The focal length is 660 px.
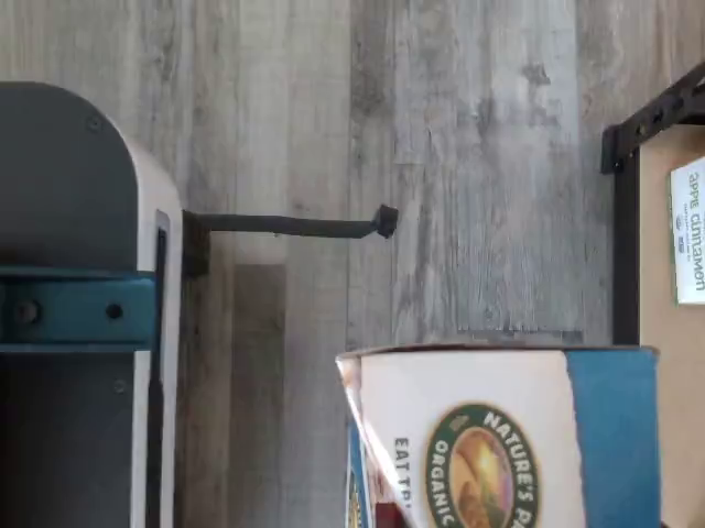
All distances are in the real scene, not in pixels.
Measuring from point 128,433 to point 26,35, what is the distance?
1.808 feet

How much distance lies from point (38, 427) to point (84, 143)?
0.164 metres

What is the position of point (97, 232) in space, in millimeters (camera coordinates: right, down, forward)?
(-152, -25, 384)

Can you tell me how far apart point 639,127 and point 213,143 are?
1.415ft

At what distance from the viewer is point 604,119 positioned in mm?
719

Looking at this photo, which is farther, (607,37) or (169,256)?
(607,37)

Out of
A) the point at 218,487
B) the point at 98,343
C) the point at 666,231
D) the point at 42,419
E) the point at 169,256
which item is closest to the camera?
the point at 98,343

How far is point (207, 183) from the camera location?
715 mm

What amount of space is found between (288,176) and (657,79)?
0.412 meters

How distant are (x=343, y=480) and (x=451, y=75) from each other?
44.5 cm

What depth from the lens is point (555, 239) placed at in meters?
0.707

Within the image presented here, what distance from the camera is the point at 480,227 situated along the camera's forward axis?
2.323 ft

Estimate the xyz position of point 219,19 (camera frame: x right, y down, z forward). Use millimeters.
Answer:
(-156, -281, 732)

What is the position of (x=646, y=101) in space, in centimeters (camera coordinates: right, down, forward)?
(30.6, -18.8, 72.0)

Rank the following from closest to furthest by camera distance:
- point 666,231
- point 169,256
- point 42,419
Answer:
point 42,419, point 169,256, point 666,231

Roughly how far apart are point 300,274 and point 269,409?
0.145 metres

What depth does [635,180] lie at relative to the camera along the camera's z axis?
64.6cm

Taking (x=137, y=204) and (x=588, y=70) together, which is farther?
(x=588, y=70)

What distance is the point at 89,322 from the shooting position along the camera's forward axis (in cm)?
35.8

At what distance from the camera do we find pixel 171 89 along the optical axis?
28.55 inches

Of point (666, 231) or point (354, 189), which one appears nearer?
point (666, 231)

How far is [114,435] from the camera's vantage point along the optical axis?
14.85 inches

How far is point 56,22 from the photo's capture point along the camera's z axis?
0.732m
